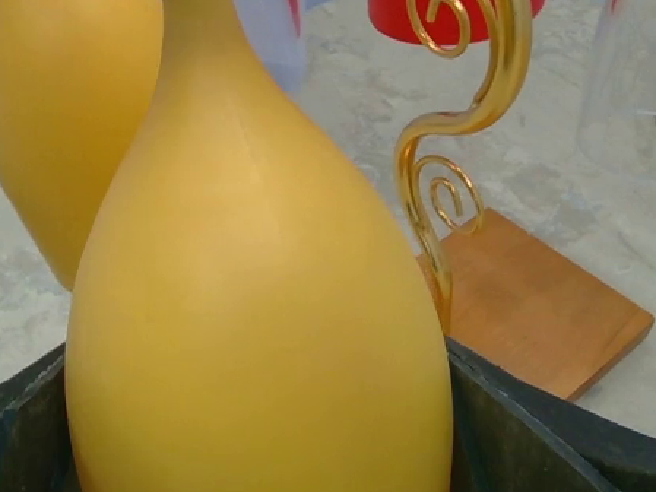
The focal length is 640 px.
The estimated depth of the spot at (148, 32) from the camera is 173 millimeters.
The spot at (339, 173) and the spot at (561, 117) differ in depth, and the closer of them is the spot at (339, 173).
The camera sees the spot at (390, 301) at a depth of 94 millimeters.
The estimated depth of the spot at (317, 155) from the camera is 93 millimeters.
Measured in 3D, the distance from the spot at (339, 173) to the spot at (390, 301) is 20 millimeters.
